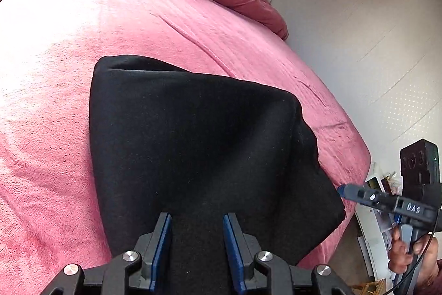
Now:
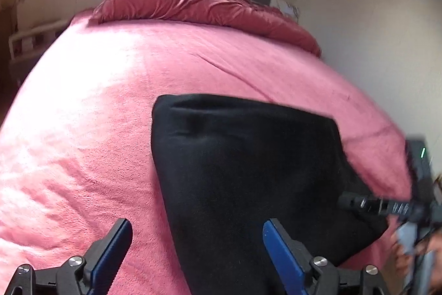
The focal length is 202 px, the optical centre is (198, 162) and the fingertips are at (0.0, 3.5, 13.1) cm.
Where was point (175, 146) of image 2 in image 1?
[113, 118]
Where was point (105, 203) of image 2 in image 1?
[35, 191]
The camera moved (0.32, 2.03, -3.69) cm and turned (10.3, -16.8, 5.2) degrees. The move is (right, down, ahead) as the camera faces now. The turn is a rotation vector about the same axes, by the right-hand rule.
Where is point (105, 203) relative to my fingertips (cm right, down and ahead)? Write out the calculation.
Same point in image 1: (35, 191)
Lens distortion: too large to triangulate
Depth by eye: about 20.1 cm
Right of the camera: about -10.1 cm
Down from the camera: about 4.4 cm
Offset = (right, down, depth) - fingertips = (-10.1, 4.4, 20.1) - (0.0, 3.5, 13.1) = (-10.1, 0.9, 7.0) cm
Is that point where the fingertips would close? no
